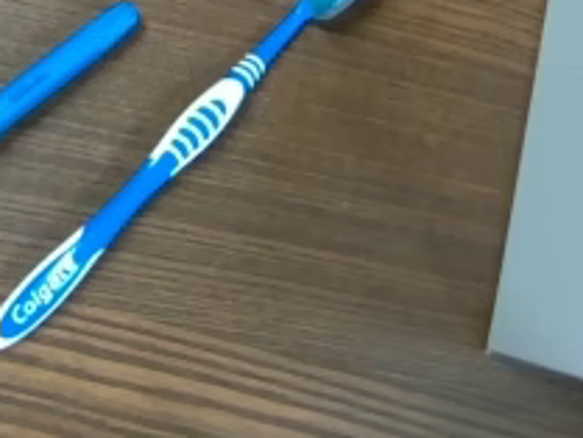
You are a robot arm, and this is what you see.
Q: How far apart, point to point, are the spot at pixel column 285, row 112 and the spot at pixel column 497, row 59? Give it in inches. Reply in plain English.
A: The spot at pixel column 285, row 112 and the spot at pixel column 497, row 59 are 3.3 in apart.
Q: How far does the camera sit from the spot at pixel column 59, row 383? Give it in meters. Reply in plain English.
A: Looking through the camera, the spot at pixel column 59, row 383 is about 0.293 m away.
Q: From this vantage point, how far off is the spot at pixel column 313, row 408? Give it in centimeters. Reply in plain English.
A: The depth of the spot at pixel column 313, row 408 is 31.6 cm.
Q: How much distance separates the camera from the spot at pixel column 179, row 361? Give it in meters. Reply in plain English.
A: The spot at pixel column 179, row 361 appears at a camera distance of 0.304 m.
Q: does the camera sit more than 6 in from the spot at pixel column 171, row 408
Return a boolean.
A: true
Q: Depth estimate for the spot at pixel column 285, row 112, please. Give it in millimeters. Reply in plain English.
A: Relative to the camera, the spot at pixel column 285, row 112 sits at a depth of 314 mm.
